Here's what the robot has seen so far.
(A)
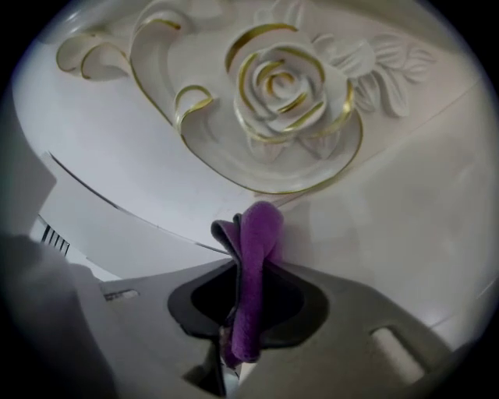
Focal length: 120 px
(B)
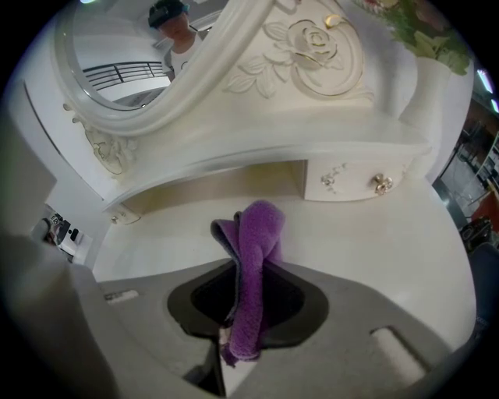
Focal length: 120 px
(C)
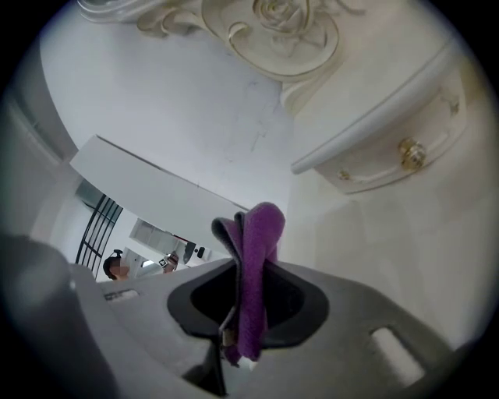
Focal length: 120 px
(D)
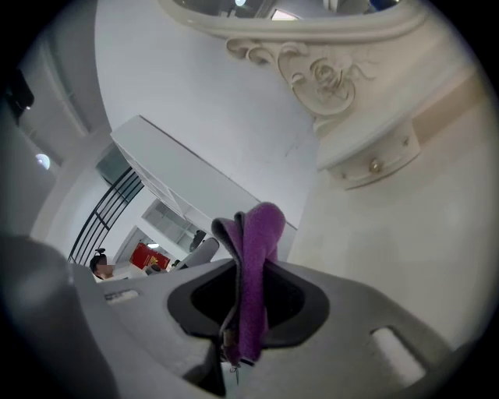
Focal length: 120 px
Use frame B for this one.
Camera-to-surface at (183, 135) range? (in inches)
7.7 in

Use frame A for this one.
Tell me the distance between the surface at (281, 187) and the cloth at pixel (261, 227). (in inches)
1.6 in

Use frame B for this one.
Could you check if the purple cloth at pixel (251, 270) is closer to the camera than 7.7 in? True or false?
True

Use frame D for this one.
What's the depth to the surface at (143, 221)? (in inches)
76.7 in

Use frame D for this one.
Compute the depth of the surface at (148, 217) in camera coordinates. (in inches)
84.5 in

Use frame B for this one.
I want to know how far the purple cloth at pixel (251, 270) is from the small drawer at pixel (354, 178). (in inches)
5.5 in

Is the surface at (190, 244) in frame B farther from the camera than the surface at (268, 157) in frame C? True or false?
False

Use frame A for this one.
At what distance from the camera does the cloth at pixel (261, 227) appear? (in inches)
3.9 in

